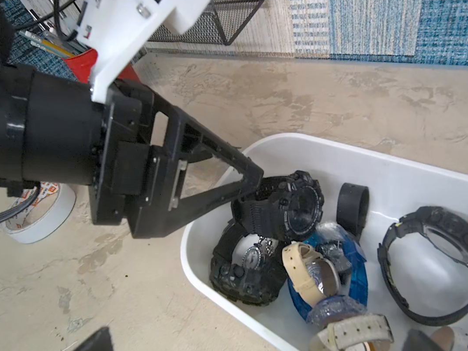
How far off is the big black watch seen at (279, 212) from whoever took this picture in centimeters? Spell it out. twenty-three centimetres
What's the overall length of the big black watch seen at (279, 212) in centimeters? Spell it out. eight centimetres
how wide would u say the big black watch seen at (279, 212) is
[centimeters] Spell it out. six centimetres
